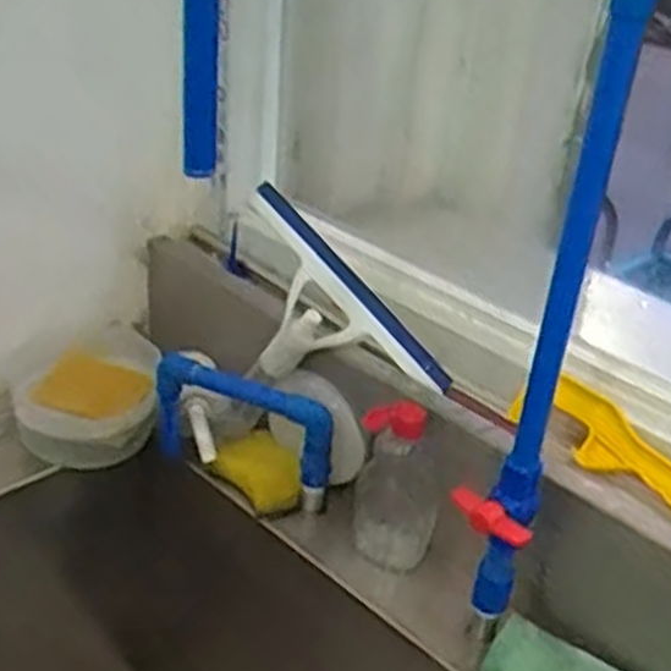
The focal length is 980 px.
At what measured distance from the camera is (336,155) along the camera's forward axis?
1.207 m

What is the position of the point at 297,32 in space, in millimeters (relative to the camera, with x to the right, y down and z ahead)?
(-41, -324, 1056)

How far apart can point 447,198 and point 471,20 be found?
0.710 feet

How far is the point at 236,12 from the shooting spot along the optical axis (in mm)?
953

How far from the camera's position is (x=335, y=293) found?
879 millimetres

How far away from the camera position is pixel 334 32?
1.101m

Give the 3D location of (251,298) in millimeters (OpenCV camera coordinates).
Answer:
(-95, -41, 1102)

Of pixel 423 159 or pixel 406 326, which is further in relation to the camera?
pixel 423 159

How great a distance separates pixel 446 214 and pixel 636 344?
1.175ft

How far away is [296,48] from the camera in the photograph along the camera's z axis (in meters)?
1.069

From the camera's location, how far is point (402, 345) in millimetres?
881

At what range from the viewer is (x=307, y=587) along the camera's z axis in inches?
46.17

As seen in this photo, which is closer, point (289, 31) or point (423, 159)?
point (289, 31)

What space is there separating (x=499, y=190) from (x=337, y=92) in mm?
259

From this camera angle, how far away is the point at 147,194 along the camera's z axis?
106.3 centimetres

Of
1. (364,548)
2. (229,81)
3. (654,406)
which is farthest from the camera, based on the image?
(229,81)

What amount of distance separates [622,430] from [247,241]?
44.6cm

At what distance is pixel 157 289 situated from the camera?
110.2 centimetres

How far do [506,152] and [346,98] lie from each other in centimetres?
23.1

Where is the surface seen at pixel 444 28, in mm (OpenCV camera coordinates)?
(131, -369, 1190)

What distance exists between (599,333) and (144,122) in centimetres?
52.4

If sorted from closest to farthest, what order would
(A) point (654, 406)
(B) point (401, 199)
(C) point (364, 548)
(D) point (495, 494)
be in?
(D) point (495, 494) < (A) point (654, 406) < (C) point (364, 548) < (B) point (401, 199)

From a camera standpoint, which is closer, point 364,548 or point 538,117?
point 364,548
